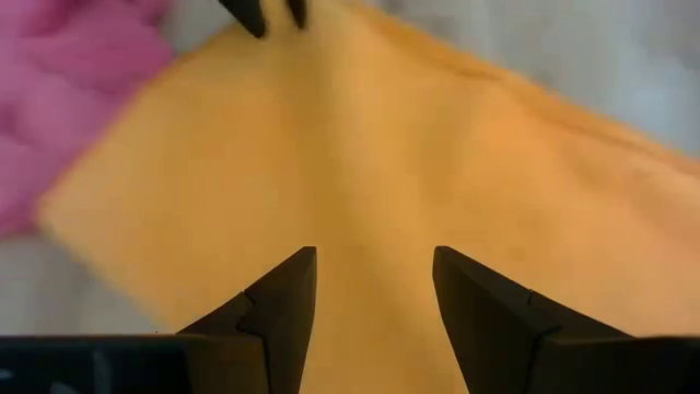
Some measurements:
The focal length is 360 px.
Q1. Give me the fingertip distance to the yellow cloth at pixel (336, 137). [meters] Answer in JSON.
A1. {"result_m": 0.084}

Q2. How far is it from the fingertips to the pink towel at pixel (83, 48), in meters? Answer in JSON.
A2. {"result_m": 0.190}

